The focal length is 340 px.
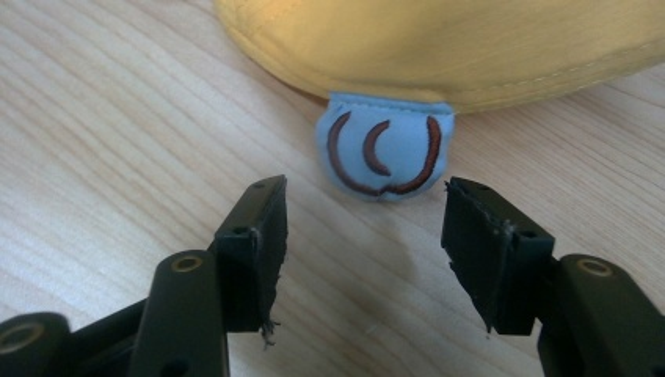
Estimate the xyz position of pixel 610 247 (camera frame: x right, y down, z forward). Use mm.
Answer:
(110, 23, 134)

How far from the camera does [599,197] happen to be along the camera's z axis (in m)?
0.140

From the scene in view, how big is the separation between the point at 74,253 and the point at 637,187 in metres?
0.216

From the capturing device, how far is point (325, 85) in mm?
112

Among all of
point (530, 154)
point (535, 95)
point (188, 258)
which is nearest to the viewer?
point (188, 258)

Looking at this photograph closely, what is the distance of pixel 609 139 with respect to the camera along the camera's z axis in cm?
14.9

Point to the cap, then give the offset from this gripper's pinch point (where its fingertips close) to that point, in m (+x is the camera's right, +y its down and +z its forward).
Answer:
(471, 40), offset (0.025, -0.042, -0.030)

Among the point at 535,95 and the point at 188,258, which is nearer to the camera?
the point at 188,258

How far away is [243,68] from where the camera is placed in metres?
0.136

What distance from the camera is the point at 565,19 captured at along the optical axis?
0.251 feet

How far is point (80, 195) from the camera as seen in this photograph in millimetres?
114

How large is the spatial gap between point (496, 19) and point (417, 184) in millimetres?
50

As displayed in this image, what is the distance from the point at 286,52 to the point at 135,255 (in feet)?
0.276

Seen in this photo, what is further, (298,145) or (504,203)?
(298,145)

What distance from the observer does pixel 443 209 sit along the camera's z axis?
129 millimetres

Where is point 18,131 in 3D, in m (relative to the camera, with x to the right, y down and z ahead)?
(-0.109, -0.020, 0.118)

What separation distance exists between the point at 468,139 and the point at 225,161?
0.318 ft

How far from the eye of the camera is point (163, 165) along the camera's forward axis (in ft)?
0.395
